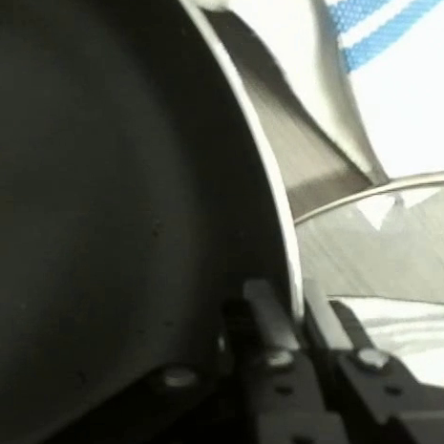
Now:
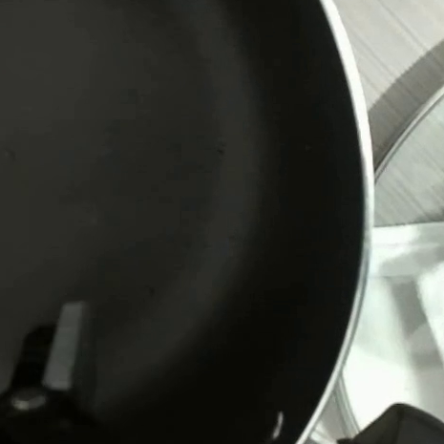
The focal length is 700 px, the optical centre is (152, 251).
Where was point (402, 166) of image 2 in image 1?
hidden
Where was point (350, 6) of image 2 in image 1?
hidden
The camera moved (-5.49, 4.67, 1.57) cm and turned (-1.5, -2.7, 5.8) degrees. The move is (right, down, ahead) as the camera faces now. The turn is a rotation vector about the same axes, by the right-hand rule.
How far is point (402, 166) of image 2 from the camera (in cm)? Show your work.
Same point in image 1: hidden, so can't triangulate
Estimated depth ≈ 25.3 cm
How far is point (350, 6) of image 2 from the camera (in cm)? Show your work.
Same point in image 1: hidden, so can't triangulate
Estimated depth ≈ 23.9 cm
